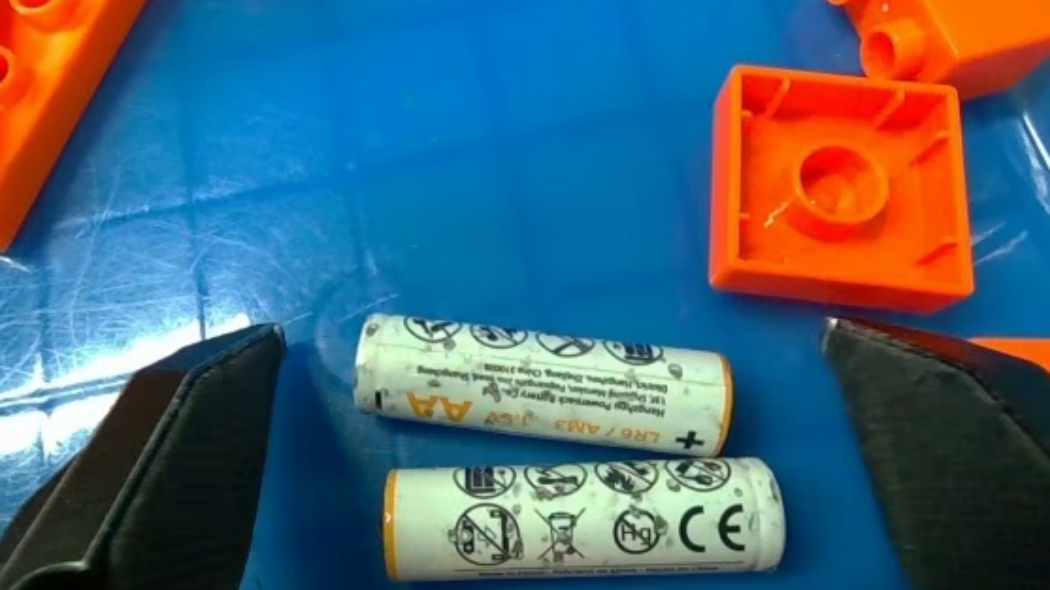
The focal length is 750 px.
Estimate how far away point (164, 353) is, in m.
0.107
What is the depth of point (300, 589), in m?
0.097
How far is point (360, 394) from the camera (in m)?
0.097
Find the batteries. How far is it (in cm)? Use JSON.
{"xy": [543, 381], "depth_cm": 9.5}
